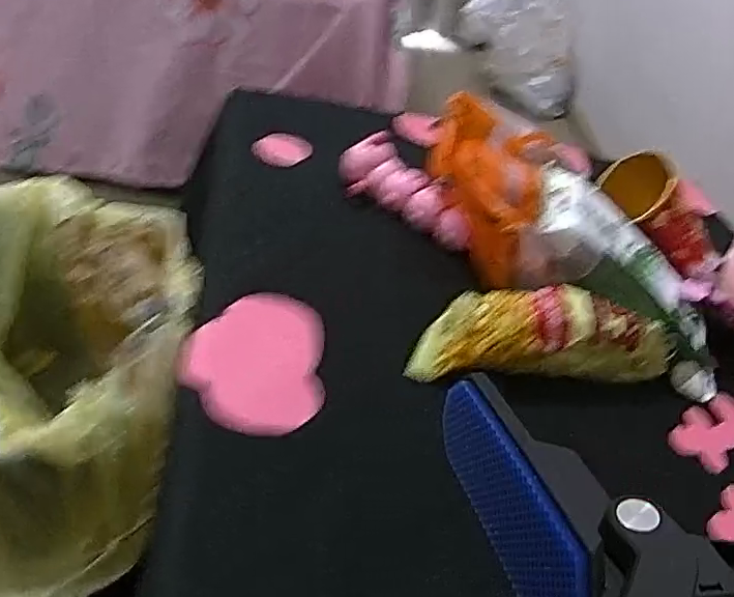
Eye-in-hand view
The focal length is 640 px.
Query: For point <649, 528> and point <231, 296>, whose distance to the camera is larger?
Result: Point <231, 296>, I'd say.
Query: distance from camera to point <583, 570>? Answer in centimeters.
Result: Point <583, 570> sits about 7.6 centimeters away.
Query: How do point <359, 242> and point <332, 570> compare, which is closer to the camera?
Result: Pretty sure it's point <332, 570>.
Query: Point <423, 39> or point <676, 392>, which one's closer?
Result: Point <676, 392> is closer to the camera.
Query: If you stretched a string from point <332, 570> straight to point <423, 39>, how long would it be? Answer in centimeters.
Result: Looks like 238.8 centimeters.
